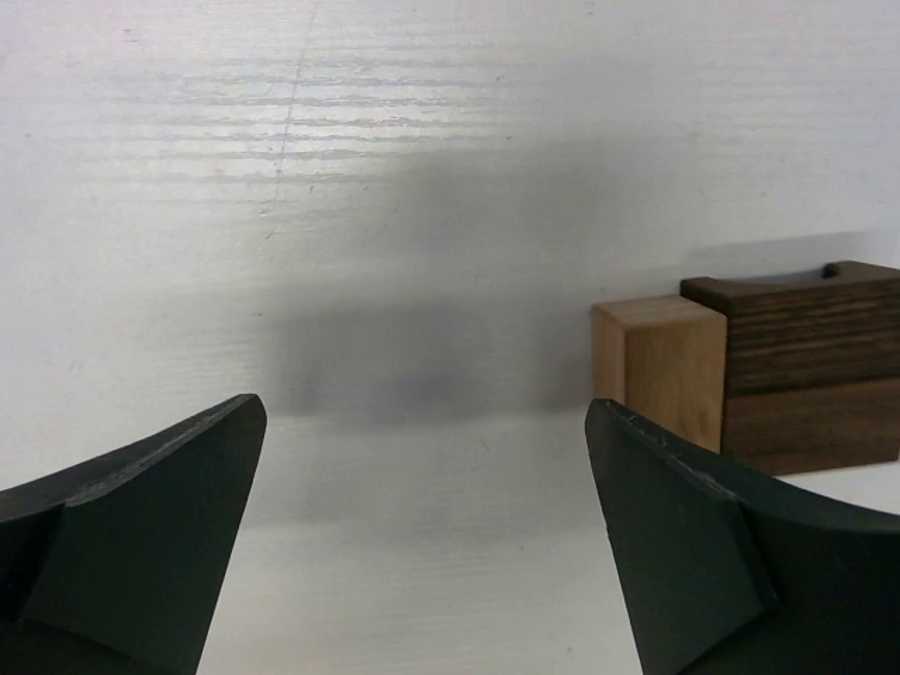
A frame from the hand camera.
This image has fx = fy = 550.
**Question:** If the arms must not cross, with one working from the image's left and the other from its right, which object goes to the left arm, the brown wooden block at [657, 345] or the mid-brown wood block at [813, 348]?
A. the brown wooden block B. the mid-brown wood block
**Answer:** A.

**Question:** If you trim the photo inward from its left edge, which gets cut off first, the brown wooden block at [657, 345] or the mid-brown wood block at [813, 348]?
A. the mid-brown wood block B. the brown wooden block
**Answer:** B.

